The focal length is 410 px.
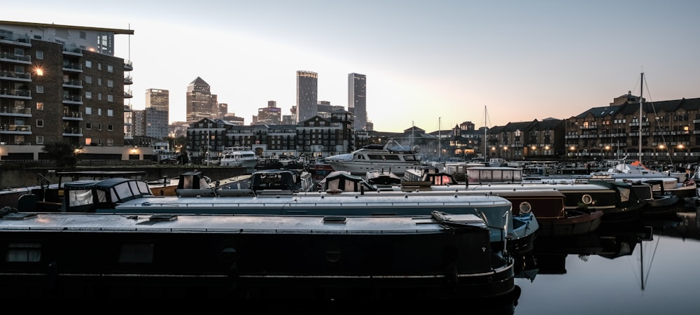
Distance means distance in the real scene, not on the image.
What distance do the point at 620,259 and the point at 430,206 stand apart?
11.1 m

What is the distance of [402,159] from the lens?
2431 inches

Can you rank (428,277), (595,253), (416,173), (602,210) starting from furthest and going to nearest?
(416,173) → (602,210) → (595,253) → (428,277)

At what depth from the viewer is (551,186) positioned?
25.2 m

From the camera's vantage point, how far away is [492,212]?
16.1 metres

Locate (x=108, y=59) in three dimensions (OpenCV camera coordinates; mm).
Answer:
(-42492, -17280, 72375)

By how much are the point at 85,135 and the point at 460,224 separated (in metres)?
74.9

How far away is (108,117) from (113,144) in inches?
186

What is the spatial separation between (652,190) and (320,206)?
30018 millimetres

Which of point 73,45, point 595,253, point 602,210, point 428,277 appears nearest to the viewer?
point 428,277

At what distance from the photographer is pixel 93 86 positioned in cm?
7044

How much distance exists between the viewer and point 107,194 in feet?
51.1

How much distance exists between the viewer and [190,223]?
1249 centimetres

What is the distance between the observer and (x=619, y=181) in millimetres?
30875

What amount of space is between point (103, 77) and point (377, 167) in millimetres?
50634

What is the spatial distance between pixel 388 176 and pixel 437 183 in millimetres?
4015

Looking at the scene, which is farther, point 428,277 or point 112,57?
point 112,57

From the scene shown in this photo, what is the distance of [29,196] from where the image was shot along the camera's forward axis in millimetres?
16719

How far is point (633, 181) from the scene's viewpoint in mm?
33125

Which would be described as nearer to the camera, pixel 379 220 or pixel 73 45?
pixel 379 220

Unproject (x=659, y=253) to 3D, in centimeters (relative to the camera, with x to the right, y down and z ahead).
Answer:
(1581, 493, 2108)

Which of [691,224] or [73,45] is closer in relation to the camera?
[691,224]

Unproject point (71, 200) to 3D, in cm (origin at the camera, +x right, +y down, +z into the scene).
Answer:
(-1021, 157, 1507)
